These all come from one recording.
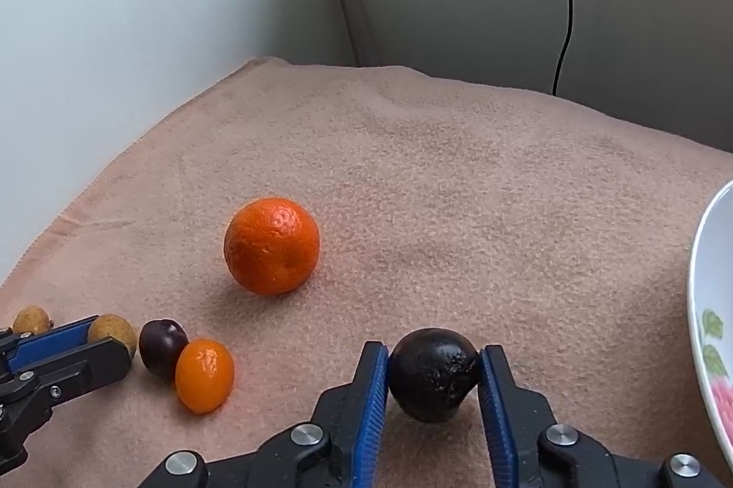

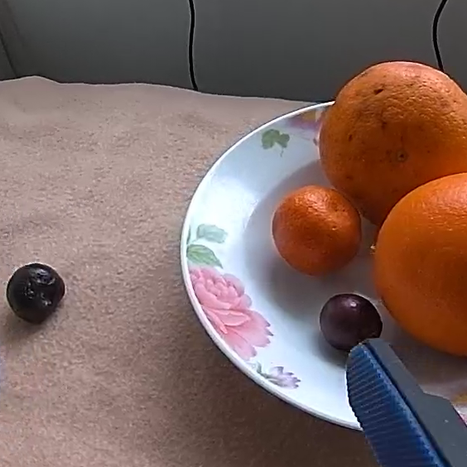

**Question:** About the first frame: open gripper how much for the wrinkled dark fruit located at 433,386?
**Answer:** roughly 2.5 cm

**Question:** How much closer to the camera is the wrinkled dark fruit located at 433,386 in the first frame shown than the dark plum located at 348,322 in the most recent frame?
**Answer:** 6.0 cm

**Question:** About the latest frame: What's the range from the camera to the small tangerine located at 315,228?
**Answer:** roughly 19.3 cm

